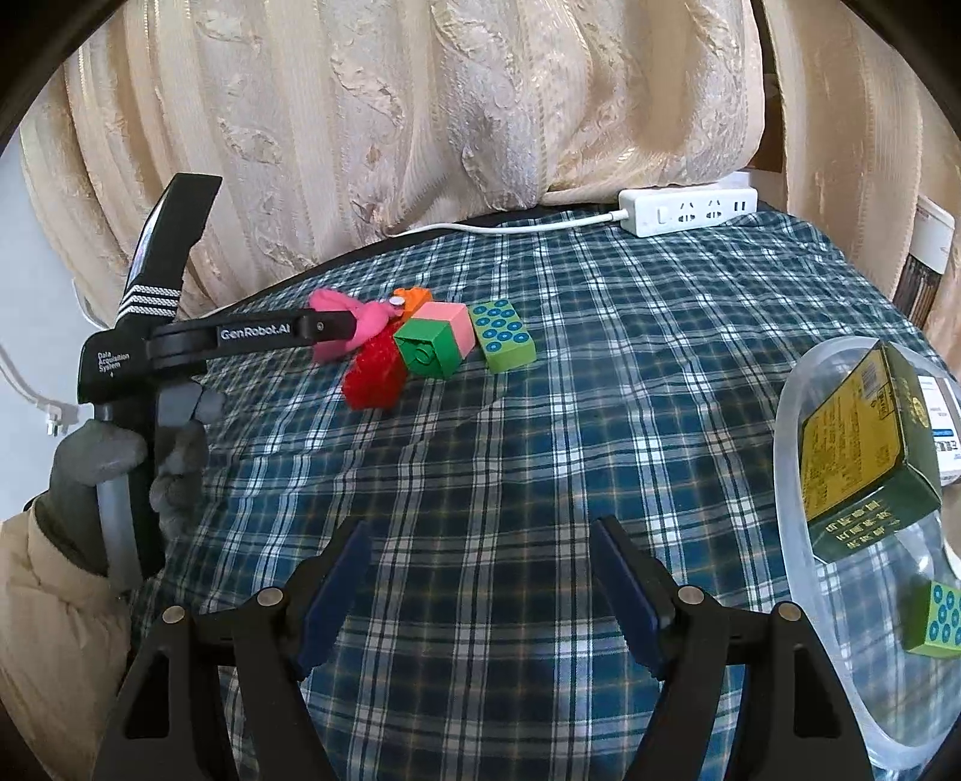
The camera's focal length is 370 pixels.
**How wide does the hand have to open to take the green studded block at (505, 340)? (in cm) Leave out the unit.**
2.9

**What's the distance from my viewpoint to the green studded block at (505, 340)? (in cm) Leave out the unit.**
21.3

